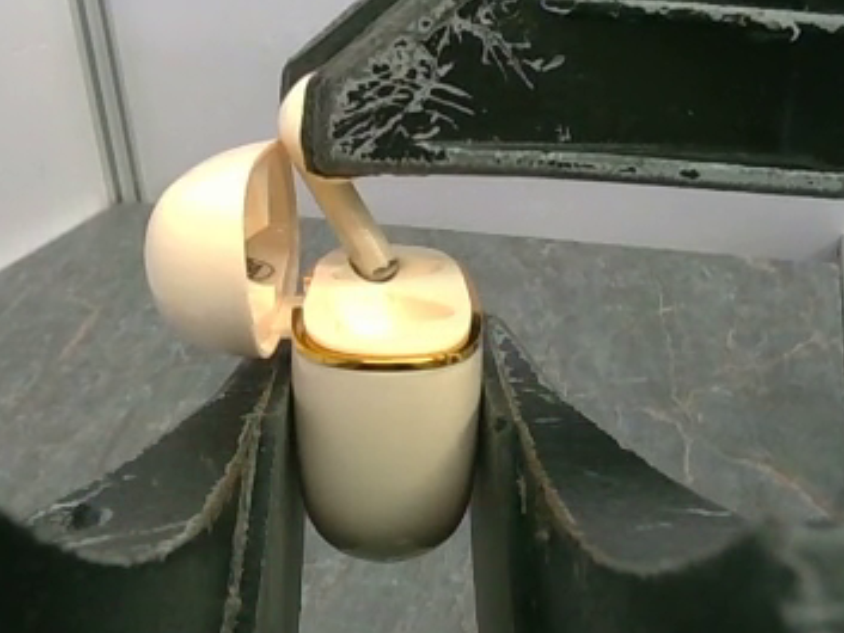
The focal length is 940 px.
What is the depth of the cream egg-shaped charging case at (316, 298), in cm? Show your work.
True span: about 5.0 cm
Edge pixels: (215, 159), (465, 503)
Span in the image = sqrt((465 - 215)^2 + (503 - 159)^2) = 425 px
Depth = focal length * true span / span in the image = 940 * 5.0 / 425 = 11.1 cm
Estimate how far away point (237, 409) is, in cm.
10.5
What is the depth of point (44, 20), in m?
0.919
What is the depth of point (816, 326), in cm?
66.0
